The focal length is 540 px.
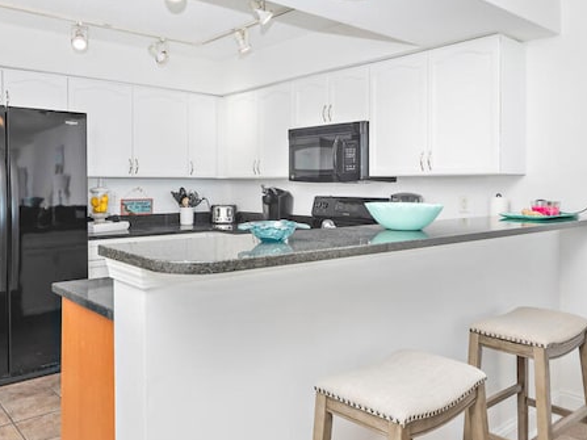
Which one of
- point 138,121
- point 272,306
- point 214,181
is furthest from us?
point 214,181

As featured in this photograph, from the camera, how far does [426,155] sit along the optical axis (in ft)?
11.0

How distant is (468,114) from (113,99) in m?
2.69

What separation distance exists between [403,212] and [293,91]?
2.46 metres

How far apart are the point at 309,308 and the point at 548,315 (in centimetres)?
112

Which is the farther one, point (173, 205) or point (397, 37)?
point (173, 205)

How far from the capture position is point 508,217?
276 cm

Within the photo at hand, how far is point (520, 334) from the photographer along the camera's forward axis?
6.76 feet

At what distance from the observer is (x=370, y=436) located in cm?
199

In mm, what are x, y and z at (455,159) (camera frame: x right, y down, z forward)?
(943, -355, 3182)

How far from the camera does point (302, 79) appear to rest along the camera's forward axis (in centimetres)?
417

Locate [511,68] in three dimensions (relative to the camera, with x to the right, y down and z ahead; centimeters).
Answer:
(122, -85, 304)

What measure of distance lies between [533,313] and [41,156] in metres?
2.96

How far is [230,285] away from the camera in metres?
1.56

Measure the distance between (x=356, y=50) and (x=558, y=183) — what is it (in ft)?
5.06

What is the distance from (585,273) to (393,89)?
157cm

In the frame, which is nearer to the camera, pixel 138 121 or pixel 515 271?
pixel 515 271

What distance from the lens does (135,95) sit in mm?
4348

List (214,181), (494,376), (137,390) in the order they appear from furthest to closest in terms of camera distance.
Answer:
(214,181), (494,376), (137,390)

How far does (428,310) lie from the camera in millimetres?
2211

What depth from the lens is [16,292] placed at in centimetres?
338

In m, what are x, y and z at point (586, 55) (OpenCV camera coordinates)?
(1.57, -0.88, 2.93)

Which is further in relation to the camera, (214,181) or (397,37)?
(214,181)
